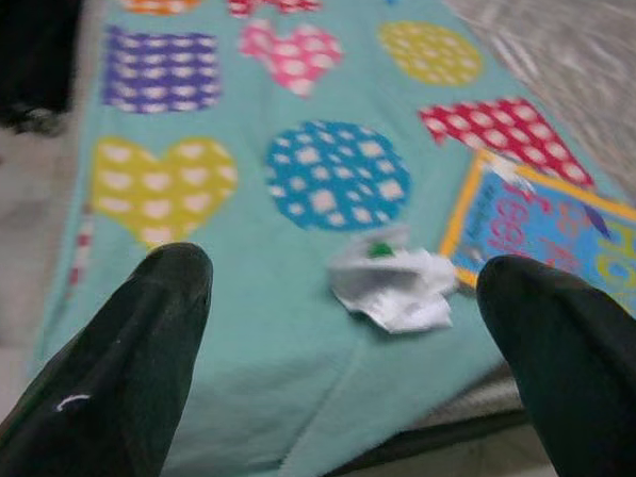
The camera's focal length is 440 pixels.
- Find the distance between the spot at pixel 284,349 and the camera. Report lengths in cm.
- around 27.6 cm
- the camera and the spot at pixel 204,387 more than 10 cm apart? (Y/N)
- Y
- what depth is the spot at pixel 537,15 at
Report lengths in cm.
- around 63.5 cm
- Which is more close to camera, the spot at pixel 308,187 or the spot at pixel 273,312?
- the spot at pixel 273,312
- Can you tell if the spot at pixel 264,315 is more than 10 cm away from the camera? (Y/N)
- Y
